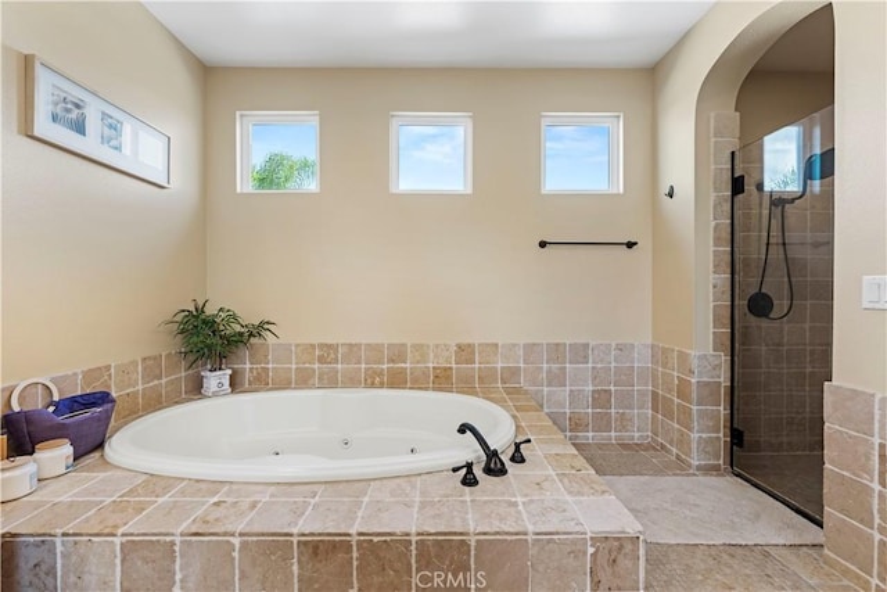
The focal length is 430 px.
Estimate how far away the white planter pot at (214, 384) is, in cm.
247.3
